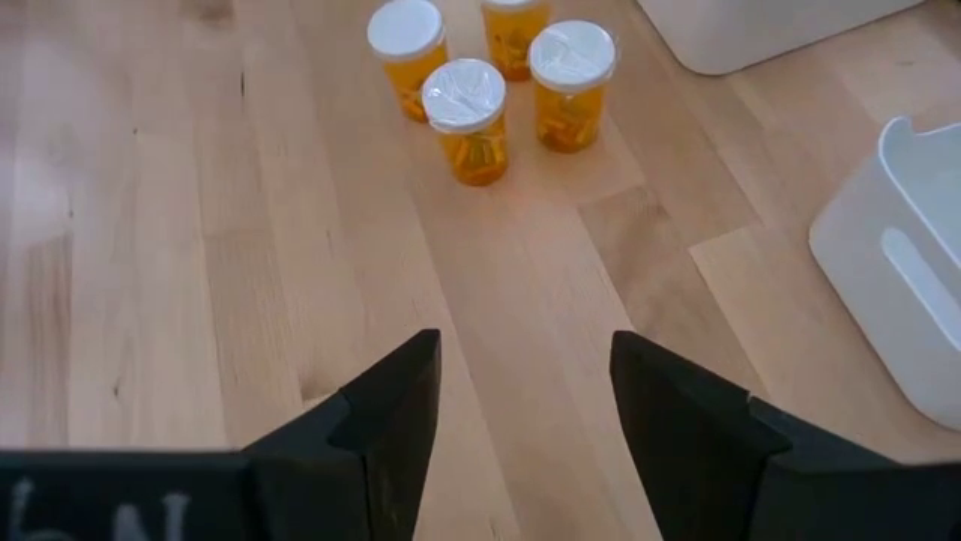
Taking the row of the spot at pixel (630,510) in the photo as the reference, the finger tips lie above it.
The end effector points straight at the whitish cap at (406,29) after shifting 5 cm to the left and 9 cm up.
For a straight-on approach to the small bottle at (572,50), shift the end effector 4 cm to the right and 7 cm up.
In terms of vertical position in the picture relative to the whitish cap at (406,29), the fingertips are further down.
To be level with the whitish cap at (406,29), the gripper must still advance 21 cm.
